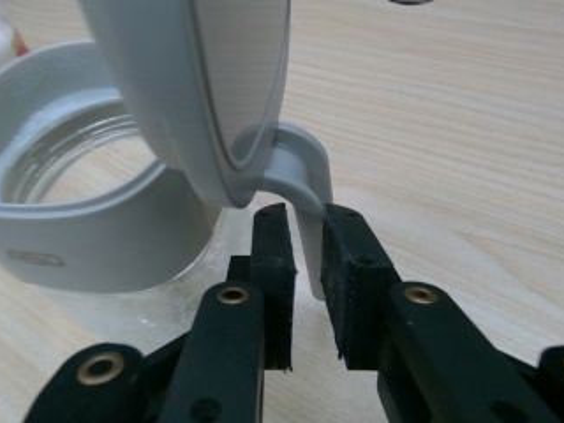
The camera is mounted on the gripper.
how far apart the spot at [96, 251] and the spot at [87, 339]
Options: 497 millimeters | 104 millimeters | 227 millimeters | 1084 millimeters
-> 104 millimeters
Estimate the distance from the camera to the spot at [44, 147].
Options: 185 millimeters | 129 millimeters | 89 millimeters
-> 129 millimeters
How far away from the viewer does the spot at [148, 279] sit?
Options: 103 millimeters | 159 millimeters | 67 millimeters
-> 103 millimeters
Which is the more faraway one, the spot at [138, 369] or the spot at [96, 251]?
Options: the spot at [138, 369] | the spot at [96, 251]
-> the spot at [96, 251]
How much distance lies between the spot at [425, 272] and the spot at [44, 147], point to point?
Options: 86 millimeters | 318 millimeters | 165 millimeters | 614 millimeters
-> 165 millimeters
